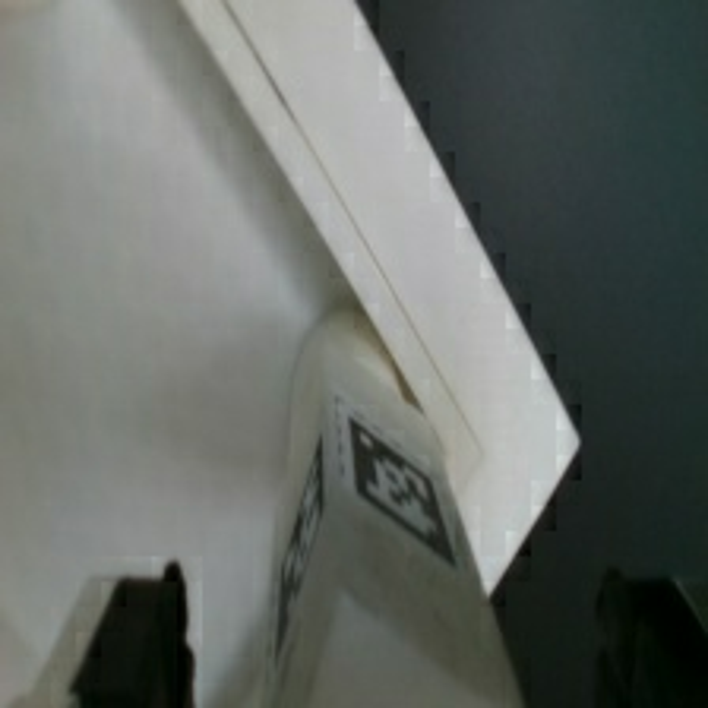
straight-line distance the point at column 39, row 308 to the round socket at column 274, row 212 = Not in the image
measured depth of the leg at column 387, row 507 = 0.08 metres
